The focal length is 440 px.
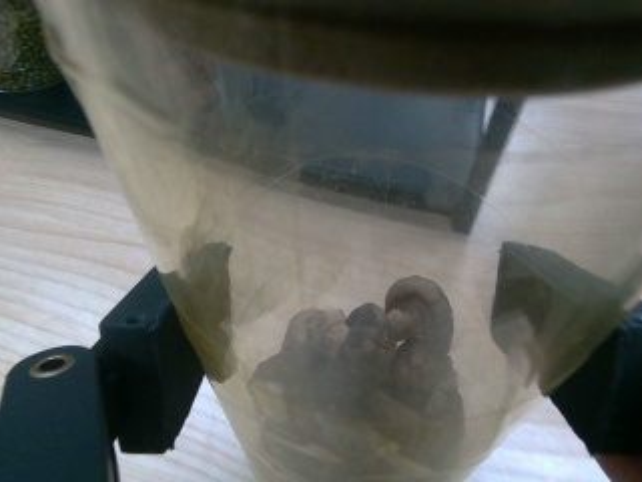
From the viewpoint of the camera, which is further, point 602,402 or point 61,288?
point 61,288

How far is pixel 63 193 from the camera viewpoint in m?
0.24

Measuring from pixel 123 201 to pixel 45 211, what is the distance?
0.04 meters

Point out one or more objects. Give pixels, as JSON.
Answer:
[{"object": "clear glass jar", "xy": [374, 302]}]

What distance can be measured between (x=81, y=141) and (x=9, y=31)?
2.95 inches

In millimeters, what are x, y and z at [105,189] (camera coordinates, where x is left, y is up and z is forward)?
(118, 28, 240)

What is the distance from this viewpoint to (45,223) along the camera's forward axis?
0.22 meters

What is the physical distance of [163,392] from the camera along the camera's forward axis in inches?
2.83

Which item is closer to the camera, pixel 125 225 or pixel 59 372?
pixel 59 372

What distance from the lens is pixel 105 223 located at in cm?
22.4

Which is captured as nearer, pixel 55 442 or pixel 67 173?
pixel 55 442

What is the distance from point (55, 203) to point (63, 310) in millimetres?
72

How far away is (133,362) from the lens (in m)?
0.07

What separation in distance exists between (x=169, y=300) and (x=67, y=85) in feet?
0.92

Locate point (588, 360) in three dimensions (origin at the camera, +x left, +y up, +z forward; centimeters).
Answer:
(-4.7, -2.1, 7.5)

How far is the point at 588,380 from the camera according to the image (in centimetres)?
7.5

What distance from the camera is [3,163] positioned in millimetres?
253

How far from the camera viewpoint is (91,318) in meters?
0.19
